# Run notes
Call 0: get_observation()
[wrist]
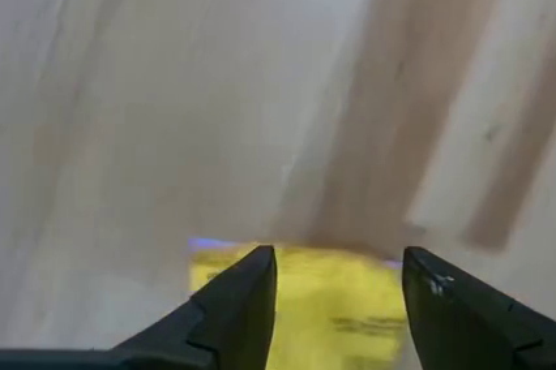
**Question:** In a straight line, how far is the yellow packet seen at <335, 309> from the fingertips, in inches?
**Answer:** 1.2 in.

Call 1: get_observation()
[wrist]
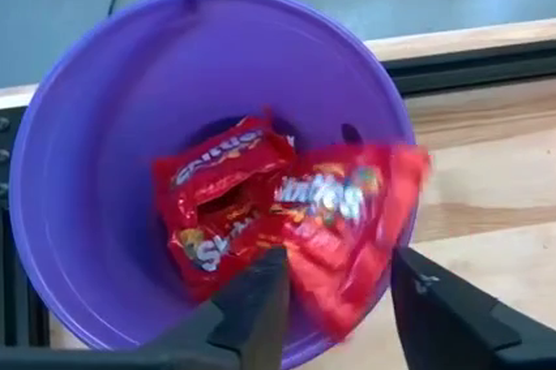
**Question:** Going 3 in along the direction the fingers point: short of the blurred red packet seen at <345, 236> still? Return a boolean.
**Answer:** False

